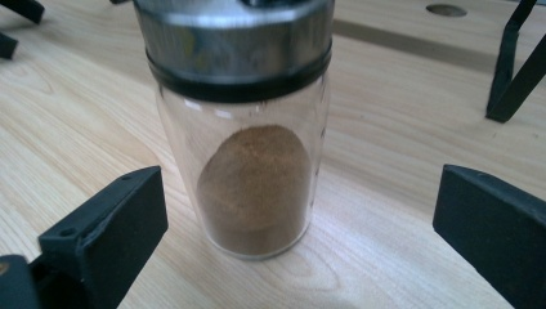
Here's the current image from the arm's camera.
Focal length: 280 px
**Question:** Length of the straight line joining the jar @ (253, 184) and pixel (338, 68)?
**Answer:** 18.3 centimeters.

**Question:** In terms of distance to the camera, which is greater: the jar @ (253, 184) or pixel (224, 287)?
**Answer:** Pixel (224, 287).

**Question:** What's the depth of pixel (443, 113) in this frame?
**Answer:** 19.9 centimeters.

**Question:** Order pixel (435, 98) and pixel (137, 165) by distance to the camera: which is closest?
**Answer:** Pixel (137, 165).

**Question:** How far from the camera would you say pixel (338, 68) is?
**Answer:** 24.5 centimeters.

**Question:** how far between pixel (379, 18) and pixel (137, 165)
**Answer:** 30.9 centimeters.

